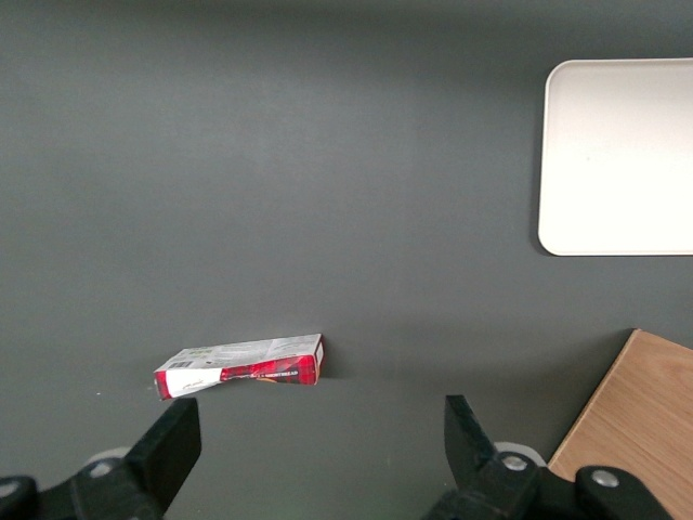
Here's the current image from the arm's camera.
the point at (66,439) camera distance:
67.0 centimetres.
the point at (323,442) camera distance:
65.9 centimetres.
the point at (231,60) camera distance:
58.1 centimetres.
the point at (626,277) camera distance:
60.8 centimetres.
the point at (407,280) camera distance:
61.8 centimetres.
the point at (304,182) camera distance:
60.2 centimetres.
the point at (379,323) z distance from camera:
62.8 centimetres.
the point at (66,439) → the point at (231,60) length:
64.1 centimetres.
